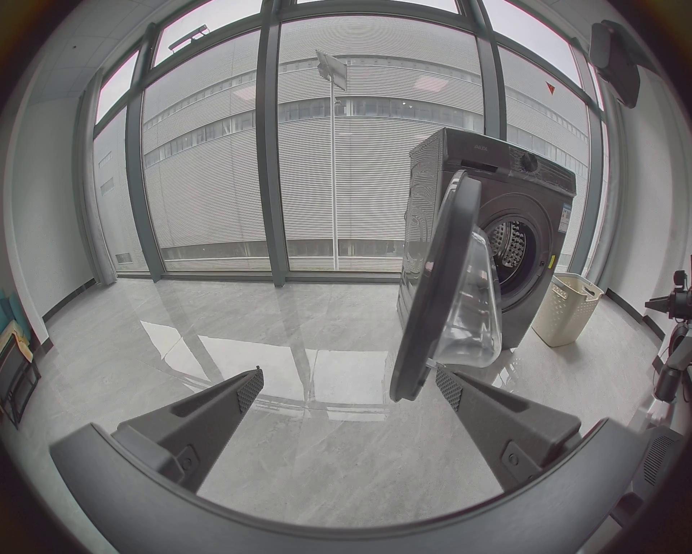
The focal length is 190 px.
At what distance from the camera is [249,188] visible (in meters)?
1.131

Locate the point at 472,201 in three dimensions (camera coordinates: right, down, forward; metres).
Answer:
(0.147, -0.086, 0.183)

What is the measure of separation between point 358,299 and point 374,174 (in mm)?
806

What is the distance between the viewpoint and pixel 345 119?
37.35 inches

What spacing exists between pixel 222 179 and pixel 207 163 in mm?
180

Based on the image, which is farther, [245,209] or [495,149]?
[245,209]

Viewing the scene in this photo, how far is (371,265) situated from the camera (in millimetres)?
1388

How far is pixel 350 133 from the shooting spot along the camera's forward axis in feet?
3.240

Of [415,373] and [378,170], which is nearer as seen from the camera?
[415,373]

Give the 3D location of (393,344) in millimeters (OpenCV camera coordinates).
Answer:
(218, 322, 822)

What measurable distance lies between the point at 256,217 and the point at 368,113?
101.9 centimetres

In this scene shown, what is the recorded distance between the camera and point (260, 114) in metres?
0.818

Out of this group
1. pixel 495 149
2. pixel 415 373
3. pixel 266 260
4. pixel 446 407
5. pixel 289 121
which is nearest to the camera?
pixel 415 373

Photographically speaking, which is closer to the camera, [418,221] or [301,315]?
[418,221]

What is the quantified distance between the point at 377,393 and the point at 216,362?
709 mm

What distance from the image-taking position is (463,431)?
1.416 feet

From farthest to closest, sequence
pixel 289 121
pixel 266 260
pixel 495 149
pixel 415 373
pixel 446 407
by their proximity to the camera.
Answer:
pixel 266 260
pixel 289 121
pixel 446 407
pixel 495 149
pixel 415 373

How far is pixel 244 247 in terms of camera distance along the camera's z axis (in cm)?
134.2

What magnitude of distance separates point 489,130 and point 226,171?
6.006ft

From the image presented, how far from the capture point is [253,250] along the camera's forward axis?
4.433 ft

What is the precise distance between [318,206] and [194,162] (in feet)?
3.434

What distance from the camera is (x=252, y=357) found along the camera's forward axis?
2.440ft

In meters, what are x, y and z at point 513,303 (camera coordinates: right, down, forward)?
(0.665, 0.110, 0.585)
